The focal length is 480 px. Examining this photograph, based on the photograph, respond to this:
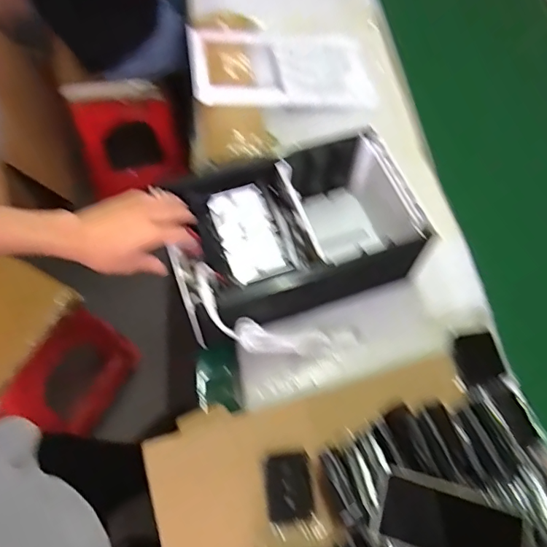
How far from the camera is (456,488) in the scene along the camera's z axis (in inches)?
21.74

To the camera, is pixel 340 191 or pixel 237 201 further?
pixel 340 191

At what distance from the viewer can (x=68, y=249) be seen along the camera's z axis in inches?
20.12

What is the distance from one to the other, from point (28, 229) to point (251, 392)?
35.3cm

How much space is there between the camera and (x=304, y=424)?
0.641m

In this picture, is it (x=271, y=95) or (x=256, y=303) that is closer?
(x=256, y=303)

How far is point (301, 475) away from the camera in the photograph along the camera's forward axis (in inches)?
24.17

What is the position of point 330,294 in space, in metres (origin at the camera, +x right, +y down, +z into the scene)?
(0.085, 0.031, 0.715)

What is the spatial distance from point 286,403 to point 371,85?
26.12 inches

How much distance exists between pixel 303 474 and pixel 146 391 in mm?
1405

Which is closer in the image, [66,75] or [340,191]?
[340,191]

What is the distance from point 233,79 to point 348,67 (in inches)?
9.33

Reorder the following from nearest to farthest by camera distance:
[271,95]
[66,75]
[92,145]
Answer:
[271,95] < [92,145] < [66,75]

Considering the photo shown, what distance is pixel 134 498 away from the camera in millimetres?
884

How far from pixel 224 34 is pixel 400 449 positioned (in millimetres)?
867

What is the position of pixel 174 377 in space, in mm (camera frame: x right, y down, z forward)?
(-397, 418, 1913)

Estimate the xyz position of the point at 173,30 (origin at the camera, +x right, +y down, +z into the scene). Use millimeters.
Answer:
(-283, -687, 1342)

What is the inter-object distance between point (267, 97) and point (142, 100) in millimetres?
672

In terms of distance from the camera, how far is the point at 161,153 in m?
1.544

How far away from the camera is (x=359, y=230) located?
82.1cm

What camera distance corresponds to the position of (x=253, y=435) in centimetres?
63.3

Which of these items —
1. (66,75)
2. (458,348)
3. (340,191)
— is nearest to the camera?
(458,348)

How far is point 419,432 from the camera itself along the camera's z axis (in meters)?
0.604
